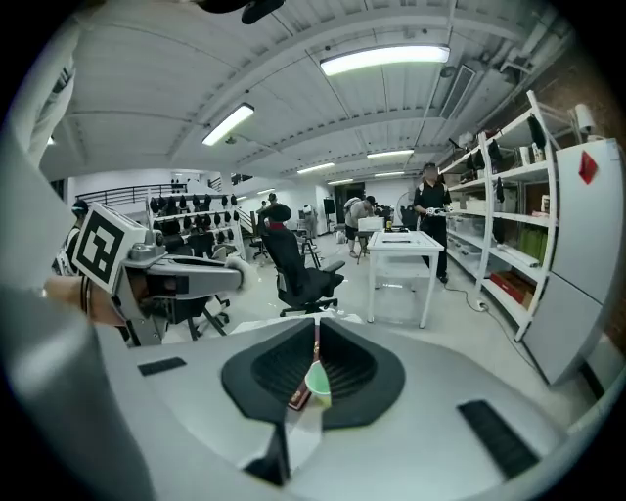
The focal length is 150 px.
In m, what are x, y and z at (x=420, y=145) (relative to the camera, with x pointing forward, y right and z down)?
(3.224, 2.947, -2.915)

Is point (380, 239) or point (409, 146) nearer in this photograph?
point (380, 239)

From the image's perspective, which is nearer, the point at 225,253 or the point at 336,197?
the point at 225,253

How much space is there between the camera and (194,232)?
7.393ft

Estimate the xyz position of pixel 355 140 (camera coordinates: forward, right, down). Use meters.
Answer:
(3.287, 0.992, -2.766)

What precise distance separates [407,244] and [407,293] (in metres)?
0.98

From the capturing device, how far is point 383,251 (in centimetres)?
112.0

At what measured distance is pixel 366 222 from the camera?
2.63m

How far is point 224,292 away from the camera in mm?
142

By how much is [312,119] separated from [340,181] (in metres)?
2.77

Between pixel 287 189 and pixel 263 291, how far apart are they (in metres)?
4.00

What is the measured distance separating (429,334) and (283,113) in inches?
143.14

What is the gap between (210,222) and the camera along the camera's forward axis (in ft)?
9.35

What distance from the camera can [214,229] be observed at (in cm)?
298.8

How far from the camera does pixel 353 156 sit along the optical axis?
14.028ft

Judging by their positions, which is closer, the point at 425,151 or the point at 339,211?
the point at 425,151

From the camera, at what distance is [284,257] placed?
3.623 ft
